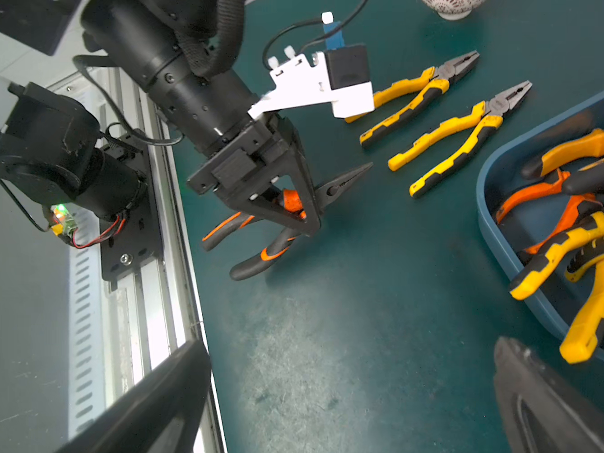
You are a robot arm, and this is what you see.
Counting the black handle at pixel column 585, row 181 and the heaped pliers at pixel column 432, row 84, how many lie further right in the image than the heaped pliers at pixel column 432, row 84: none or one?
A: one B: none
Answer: A
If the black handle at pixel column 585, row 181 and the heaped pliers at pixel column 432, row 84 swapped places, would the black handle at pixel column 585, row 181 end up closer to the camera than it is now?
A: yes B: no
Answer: B
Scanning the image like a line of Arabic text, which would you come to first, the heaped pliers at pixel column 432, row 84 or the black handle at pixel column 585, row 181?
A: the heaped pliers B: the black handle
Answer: B
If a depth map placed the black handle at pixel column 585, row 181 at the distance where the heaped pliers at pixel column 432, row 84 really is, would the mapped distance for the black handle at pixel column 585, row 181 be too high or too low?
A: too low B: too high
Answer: B
